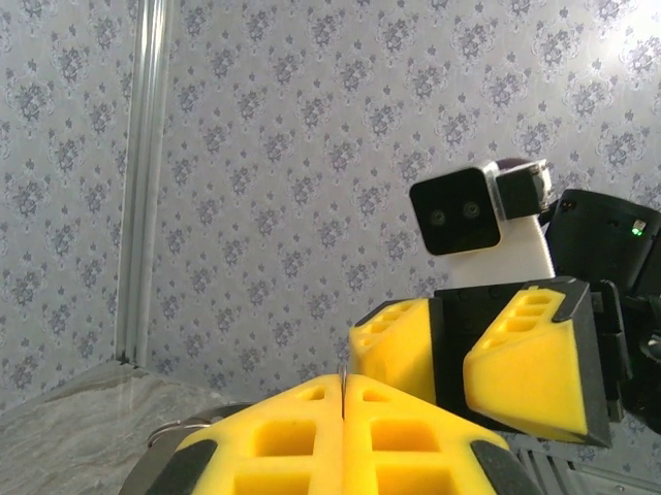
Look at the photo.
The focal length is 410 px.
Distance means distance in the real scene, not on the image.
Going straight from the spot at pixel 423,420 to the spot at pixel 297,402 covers two centimetres.
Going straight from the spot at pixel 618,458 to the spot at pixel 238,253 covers seventy centimetres.
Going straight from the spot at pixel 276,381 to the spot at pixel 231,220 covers thirty-one centimetres.
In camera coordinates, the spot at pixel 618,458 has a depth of sixty-two centimetres.
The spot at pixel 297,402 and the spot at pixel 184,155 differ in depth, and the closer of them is the spot at pixel 297,402.
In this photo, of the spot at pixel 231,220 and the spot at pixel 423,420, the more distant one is the spot at pixel 231,220.
